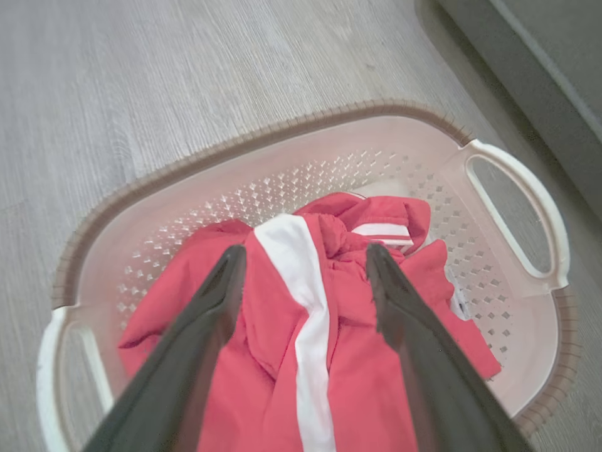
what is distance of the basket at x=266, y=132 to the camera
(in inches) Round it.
About 8 in
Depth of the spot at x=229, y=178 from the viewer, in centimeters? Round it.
About 23 cm
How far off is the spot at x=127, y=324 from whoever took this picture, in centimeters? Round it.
About 21 cm
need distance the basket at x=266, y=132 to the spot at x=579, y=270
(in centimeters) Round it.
About 43 cm
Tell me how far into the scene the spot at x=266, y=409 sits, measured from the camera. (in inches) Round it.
About 8 in
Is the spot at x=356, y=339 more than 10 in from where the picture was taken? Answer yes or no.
No
